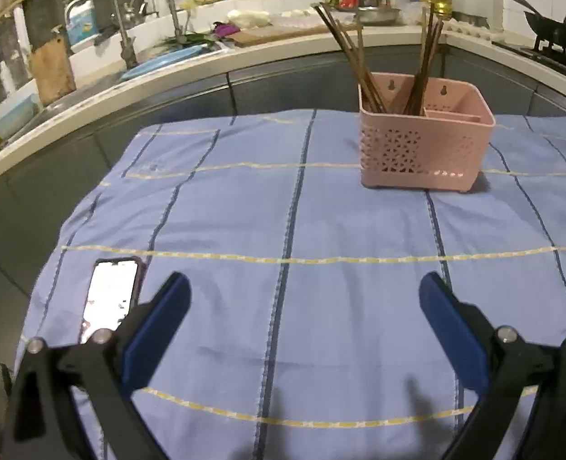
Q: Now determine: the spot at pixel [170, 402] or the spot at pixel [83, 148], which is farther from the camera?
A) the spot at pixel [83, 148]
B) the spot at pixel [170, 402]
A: A)
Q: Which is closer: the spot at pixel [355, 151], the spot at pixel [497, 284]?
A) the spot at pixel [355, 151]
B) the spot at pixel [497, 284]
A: B)
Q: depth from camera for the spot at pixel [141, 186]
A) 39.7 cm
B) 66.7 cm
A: A)
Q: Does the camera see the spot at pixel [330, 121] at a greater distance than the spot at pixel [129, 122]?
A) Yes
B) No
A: B)
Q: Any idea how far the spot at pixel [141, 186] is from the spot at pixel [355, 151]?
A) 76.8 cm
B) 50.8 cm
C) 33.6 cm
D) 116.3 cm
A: C)
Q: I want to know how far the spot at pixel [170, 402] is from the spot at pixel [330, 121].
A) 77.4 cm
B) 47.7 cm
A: B)
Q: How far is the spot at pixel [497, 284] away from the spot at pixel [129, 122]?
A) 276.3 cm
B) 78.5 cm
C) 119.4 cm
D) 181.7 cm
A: B)
